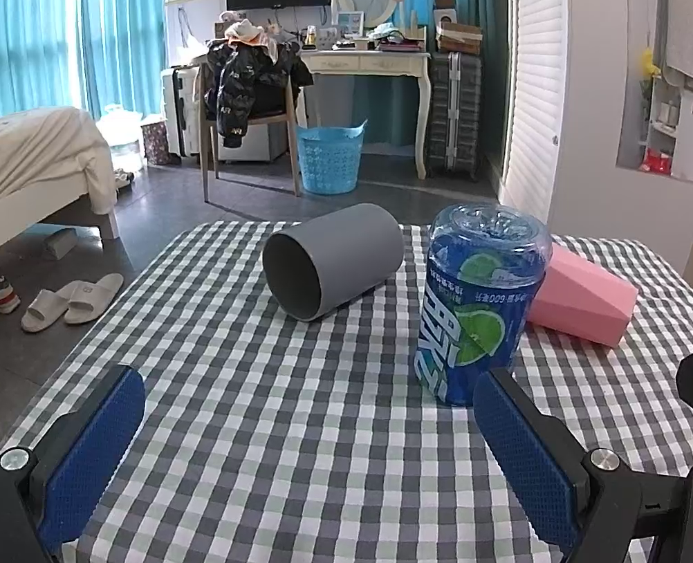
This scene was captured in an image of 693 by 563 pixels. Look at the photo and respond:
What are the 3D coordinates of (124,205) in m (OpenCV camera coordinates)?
(-1.144, -0.383, 1.972)

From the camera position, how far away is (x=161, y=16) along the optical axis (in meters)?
2.574

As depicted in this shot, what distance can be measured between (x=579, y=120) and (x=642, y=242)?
0.474 metres

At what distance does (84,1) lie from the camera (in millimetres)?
2491

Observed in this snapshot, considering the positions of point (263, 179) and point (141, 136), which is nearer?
point (263, 179)

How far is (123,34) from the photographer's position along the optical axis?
266.3 cm

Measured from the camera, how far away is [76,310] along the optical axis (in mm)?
1118

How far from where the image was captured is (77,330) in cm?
107.4

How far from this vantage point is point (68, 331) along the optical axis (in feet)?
3.497

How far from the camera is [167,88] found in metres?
2.373

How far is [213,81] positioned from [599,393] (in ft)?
5.914

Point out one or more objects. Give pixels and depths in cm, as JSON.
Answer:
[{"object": "blue cut-off soda bottle cup", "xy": [476, 312], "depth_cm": 21.6}, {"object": "checked tablecloth", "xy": [310, 443], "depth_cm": 22.6}, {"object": "wardrobe", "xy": [539, 56], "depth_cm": 127.1}, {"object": "grey cup", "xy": [335, 260], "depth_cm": 30.2}]

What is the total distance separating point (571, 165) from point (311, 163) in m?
1.269

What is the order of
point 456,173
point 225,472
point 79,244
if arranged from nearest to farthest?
point 225,472 → point 79,244 → point 456,173

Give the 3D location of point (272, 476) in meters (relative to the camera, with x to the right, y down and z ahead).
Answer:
(-0.037, 0.103, 0.206)

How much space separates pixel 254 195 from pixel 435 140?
104.4 centimetres

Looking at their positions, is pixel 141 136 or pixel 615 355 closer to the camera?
pixel 615 355

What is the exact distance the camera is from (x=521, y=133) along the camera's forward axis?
162.0 cm
